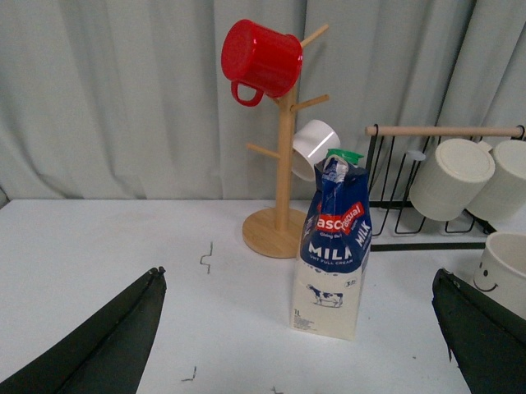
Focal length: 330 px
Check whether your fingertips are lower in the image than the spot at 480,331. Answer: no
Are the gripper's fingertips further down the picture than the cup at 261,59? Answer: yes
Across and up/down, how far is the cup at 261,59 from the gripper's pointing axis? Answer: left: 9 mm, then up: 27 mm
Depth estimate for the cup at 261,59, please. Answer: 349 mm
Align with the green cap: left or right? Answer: right
